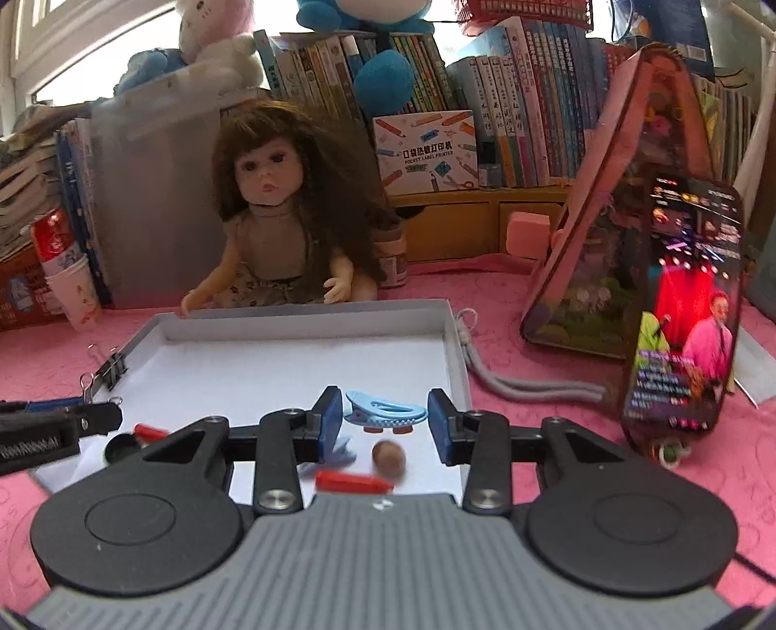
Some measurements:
**would the brown nut-like ball be more than 8 mm across
Yes or no?**
yes

**Which is the more distant of the lit phone and the pink house-shaped box? Tell me briefly.**
The pink house-shaped box sits farther back.

**how far the lit phone @ (689,310) from the brown nut-like ball @ (388,458)
Report lengths in mm. Roughly is fine. Tell me briefly.**
Best guess: 206 mm.

